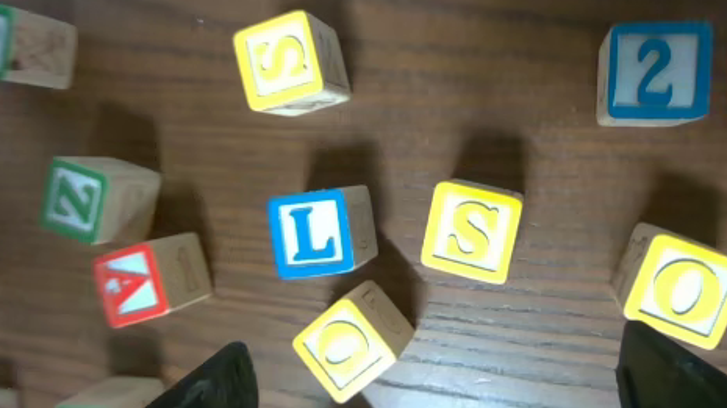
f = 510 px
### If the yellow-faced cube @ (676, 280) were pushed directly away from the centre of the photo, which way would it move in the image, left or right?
right

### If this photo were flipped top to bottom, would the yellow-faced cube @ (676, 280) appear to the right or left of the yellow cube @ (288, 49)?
right

